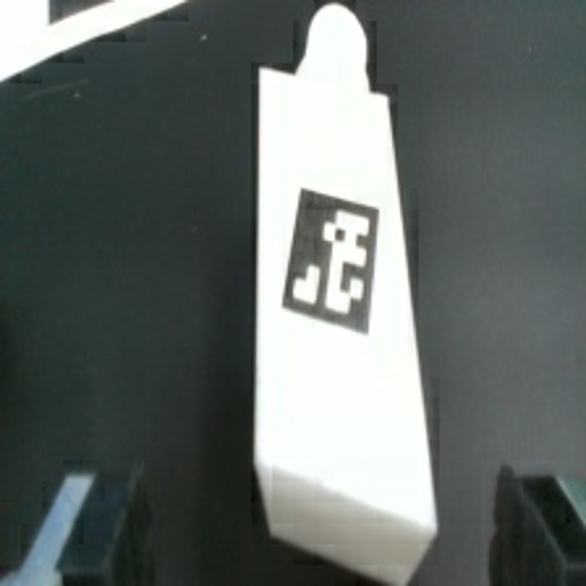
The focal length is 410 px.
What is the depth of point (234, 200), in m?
0.14
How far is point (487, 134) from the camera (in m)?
0.15
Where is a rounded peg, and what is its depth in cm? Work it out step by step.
Position in the image: (333, 40)
Endpoints: (307, 37), (368, 52)
Span in pixels = √((368 − 307)² + (52 − 37)²) = 63 px
Actual span ≈ 2.0 cm
Distance = focal length × actual span ÷ span in pixels = 410 × 2.0 ÷ 63 = 13.0 cm
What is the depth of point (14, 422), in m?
0.12
